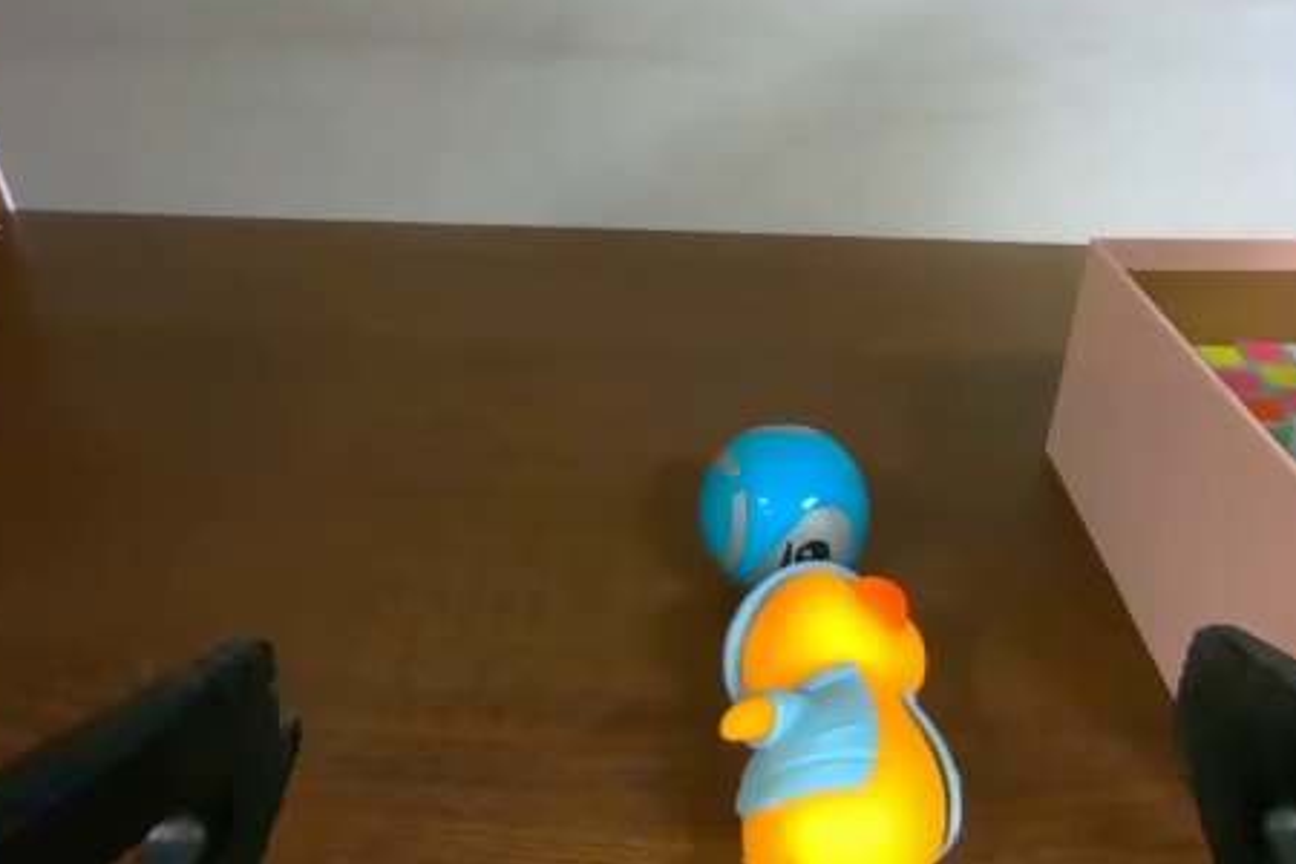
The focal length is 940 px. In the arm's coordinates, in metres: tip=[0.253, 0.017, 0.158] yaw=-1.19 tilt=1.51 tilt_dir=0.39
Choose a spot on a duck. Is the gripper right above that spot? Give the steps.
Duck: pixel (825, 727)
Spot straight below the gripper: below the image
Gap right in the image ≈ 0.023 m
Gap up in the image ≈ 0.090 m
Image right, in the arm's axes = (cos(yaw), sin(yaw)) = (cos(-1.19), sin(-1.19)) = (0.372, -0.928)
Image up, in the arm's axes = (-sin(yaw), cos(yaw)) = (0.928, 0.372)
Move = gap right × image right + gap up × image up = 0.023 × (0.372, -0.928) + 0.090 × (0.928, 0.372) = (0.092, 0.012) m
Target = tip + move = (0.253, 0.017) + (0.092, 0.012) = (0.345, 0.029) m
Distance to move = √(0.092² + 0.012²) = 0.093 m
Lined up (within 0.02 m)? 0.093 ≥ 0.02, so no
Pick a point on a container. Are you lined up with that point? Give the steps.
Container: pixel (1202, 508)
Spot straight below the gripper: below the image
Gap right in the image ≈ 0.142 m
Gap up in the image ≈ 0.159 m
Image right, in the arm's axes = (cos(yaw), sin(yaw)) = (cos(-1.19), sin(-1.19)) = (0.372, -0.928)
Image up, in the arm's axes = (-sin(yaw), cos(yaw)) = (0.928, 0.372)
Move = gap right × image right + gap up × image up = 0.142 × (0.372, -0.928) + 0.159 × (0.928, 0.372) = (0.200, -0.073) m
Target = tip + move = (0.253, 0.017) + (0.200, -0.073) = (0.453, -0.056) m
Distance to move = √(0.200² + (-0.073)²) = 0.213 m
Lined up (within 0.02 m)? 0.213 ≥ 0.02, so no
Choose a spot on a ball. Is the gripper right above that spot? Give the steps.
Ball: pixel (781, 499)
Spot straight below the gripper: below the image
Gap right in the image ≈ 0.014 m
Gap up in the image ≈ 0.181 m
Image right, in the arm's axes = (cos(yaw), sin(yaw)) = (cos(-1.19), sin(-1.19)) = (0.372, -0.928)
Image up, in the arm's axes = (-sin(yaw), cos(yaw)) = (0.928, 0.372)
Move = gap right × image right + gap up × image up = 0.014 × (0.372, -0.928) + 0.181 × (0.928, 0.372) = (0.173, 0.054) m
Target = tip + move = (0.253, 0.017) + (0.173, 0.054) = (0.426, 0.071) m
Distance to move = √(0.173² + 0.054²) = 0.181 m
Lined up (within 0.02 m)? 0.181 ≥ 0.02, so no
